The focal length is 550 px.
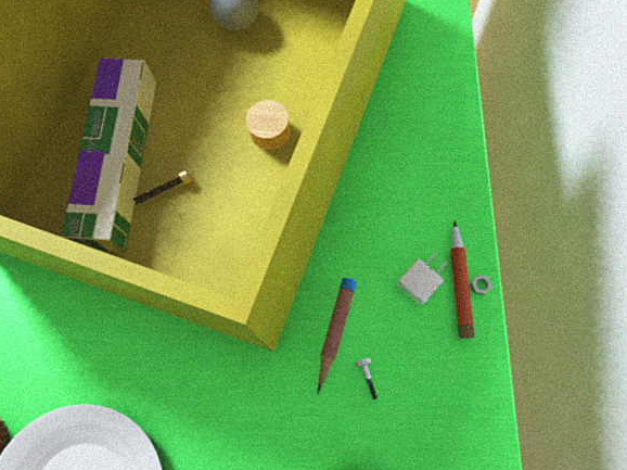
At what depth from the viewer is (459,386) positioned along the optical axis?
0.481m

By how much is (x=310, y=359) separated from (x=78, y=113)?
1.130 feet

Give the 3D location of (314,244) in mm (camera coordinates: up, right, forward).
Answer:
(-9, 1, 522)

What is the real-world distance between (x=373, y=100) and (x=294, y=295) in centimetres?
21.8

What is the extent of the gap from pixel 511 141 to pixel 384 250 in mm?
505

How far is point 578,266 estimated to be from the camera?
676mm

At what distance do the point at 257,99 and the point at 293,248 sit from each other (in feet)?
0.721

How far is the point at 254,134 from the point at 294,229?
0.171 metres

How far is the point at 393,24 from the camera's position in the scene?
562 millimetres

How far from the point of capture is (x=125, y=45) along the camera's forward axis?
0.595 meters

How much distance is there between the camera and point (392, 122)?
0.560 meters

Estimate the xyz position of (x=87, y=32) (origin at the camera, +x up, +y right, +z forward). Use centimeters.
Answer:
(20.5, -22.8, 56.4)

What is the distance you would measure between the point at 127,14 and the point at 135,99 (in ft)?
0.457

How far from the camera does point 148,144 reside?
558mm

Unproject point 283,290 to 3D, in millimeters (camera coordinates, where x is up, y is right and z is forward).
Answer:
(-43, -23, 434)

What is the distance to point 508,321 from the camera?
949mm

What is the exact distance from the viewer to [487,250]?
0.517 metres

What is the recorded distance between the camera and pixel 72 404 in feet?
1.599
